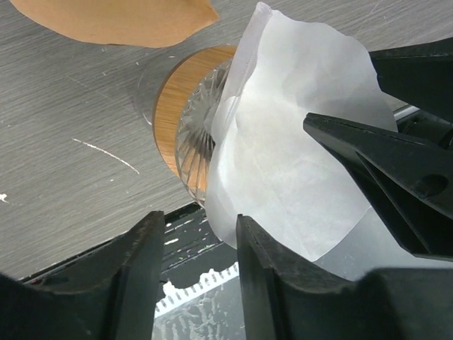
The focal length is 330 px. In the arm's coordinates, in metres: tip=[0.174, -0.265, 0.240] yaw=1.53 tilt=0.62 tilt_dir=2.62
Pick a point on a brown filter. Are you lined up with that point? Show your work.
Brown filter: pixel (142, 22)
Going straight down, the gripper lands at: (134, 134)
Gap right in the picture ≈ -0.019 m (measured in the arm's xy plane; from this camera angle, the point appears right of the landing spot)
Gap up in the picture ≈ 0.083 m
Picture right, in the arm's axes = (cos(yaw), sin(yaw)) = (cos(1.53), sin(1.53)) = (0.041, 0.999)
Picture up, in the arm's axes = (-sin(yaw), cos(yaw)) = (-0.999, 0.041)
Move = gap right × picture right + gap up × picture up = -0.019 × (0.041, 0.999) + 0.083 × (-0.999, 0.041) = (-0.084, -0.016) m
New position = tip + move = (0.174, -0.265) + (-0.084, -0.016) = (0.090, -0.281) m
Distance to move = √((-0.084)² + (-0.016)²) = 0.086 m
Lined up (within 0.02 m)? 0.086 ≥ 0.02, so no
